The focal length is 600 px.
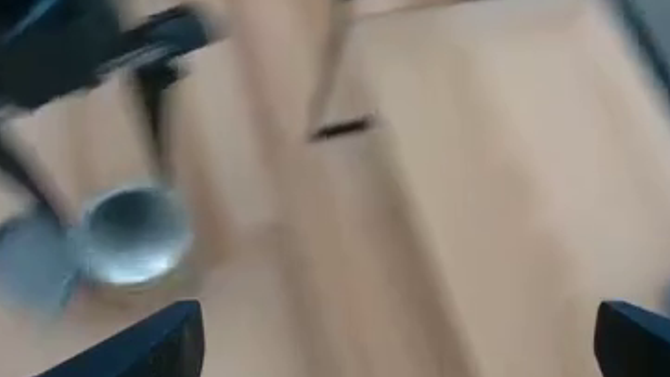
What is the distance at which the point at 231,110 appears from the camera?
528mm

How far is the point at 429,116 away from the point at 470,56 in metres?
0.057

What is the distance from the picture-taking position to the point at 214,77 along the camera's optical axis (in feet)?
1.771

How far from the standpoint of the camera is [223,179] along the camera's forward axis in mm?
500

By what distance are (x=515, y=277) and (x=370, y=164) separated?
213mm

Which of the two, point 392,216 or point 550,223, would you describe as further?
point 392,216

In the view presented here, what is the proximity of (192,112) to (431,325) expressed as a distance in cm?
26.8

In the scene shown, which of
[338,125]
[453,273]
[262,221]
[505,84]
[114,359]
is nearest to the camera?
[114,359]

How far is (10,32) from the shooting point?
0.906 feet

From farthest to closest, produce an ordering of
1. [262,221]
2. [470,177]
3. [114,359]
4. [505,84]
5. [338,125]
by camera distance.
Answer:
[338,125], [262,221], [505,84], [470,177], [114,359]

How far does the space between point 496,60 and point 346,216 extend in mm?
176

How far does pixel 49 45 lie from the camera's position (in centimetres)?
27.9

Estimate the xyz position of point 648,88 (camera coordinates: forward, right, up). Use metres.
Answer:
(0.409, 0.215, 0.069)

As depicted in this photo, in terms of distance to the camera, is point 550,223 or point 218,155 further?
point 218,155

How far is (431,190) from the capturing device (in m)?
0.353

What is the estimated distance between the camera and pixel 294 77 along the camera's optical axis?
551mm

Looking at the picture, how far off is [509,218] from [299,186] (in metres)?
0.203

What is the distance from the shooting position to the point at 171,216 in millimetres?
378

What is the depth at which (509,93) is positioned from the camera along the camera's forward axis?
1.280ft

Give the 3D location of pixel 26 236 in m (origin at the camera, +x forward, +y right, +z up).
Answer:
(0.408, -0.206, -0.033)

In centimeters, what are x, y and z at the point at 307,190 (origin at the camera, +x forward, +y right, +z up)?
(50.6, -2.3, -0.2)

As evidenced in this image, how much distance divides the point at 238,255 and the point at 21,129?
20.5 cm

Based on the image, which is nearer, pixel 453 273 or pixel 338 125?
pixel 453 273
